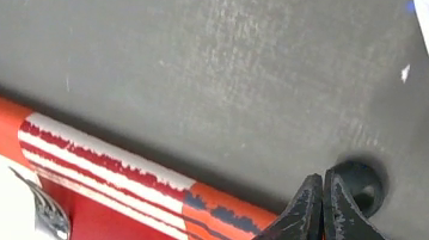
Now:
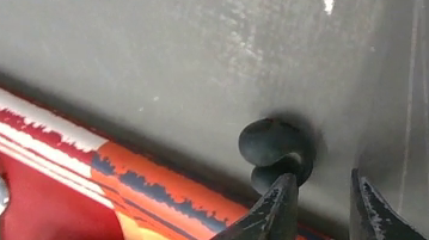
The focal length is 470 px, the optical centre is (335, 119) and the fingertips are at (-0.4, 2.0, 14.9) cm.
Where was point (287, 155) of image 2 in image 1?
[364, 188]
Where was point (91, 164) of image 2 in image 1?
[183, 200]
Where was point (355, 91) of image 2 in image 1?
[420, 138]
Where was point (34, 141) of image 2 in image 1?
[129, 182]
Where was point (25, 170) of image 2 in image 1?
[97, 210]
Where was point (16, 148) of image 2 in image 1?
[103, 189]
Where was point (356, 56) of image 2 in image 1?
[423, 112]
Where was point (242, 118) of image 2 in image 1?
[321, 161]
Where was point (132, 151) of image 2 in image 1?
[217, 189]
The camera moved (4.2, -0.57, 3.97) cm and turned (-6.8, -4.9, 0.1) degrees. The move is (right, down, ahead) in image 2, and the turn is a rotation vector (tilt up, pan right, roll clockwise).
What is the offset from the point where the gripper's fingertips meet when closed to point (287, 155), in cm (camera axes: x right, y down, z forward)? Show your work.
Same point in image 1: (364, 188)
Lens distortion: small
Without the rotation = (364, 188) rotated by (6.8, 4.9, -0.1) degrees = (404, 132)
Parallax in x = 404 - 287 = 117 px
Pixels from centre = 404 - 335 = 69 px
Depth = (focal length * move right - pixels from centre * move ahead) / parallax = (470 * 4.2 - 69 * 3.97) / 117 = (1974 - 273.93) / 117 = 1700.07 / 117 = 14.5 cm
Right of the camera = (x - centre x) * depth / focal length = (287 - 335) * 14.5 / 470 = -1.5 cm
Down from the camera = (y - centre y) * depth / focal length = (155 - 119) * 14.5 / 470 = 1.1 cm
From the fingertips = (right, down, depth) - fingertips = (-1.5, 1.1, 14.5) - (-0.4, 2.0, 14.9) = (-1.1, -0.9, -0.4) cm
If I closed now, would that point be between the fingertips? yes
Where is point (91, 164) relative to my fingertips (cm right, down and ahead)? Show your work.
Same point in image 1: (183, 200)
Lens distortion: small
Without the rotation = (183, 200) rotated by (6.8, 4.9, -0.1) degrees = (228, 142)
Parallax in x = 228 - 91 = 137 px
Pixels from centre = 228 - 335 = -107 px
Depth = (focal length * move right - pixels from centre * move ahead) / parallax = (470 * 4.2 - (-107) * 3.97) / 137 = (1974 - (-424.79)) / 137 = 2398.79 / 137 = 17.5 cm
Right of the camera = (x - centre x) * depth / focal length = (91 - 335) * 17.5 / 470 = -9.1 cm
Down from the camera = (y - centre y) * depth / focal length = (164 - 119) * 17.5 / 470 = 1.7 cm
From the fingertips = (right, down, depth) - fingertips = (-9.1, 1.7, 17.5) - (-0.4, 2.0, 14.9) = (-8.7, -0.3, 2.6) cm
If I closed now, would that point be between the fingertips? no
